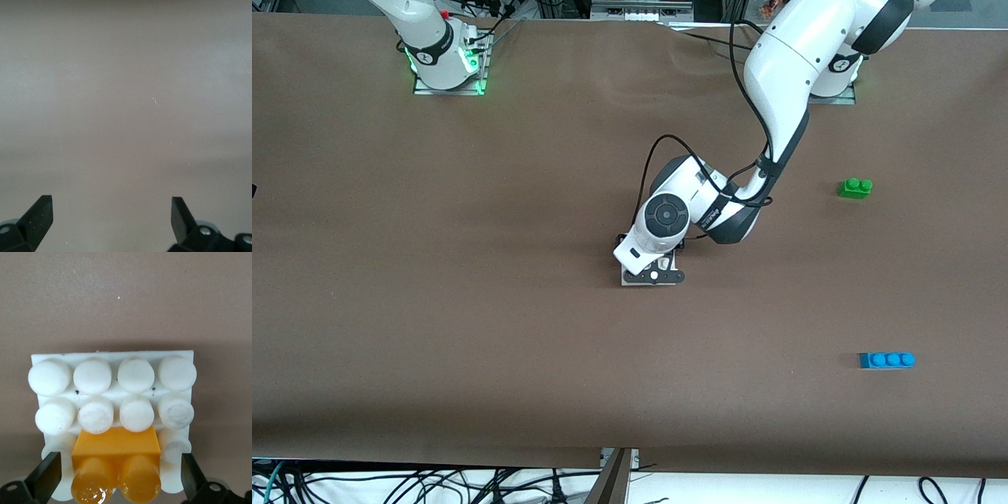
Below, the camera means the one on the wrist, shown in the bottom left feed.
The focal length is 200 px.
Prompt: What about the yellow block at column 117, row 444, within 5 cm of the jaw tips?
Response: Yes

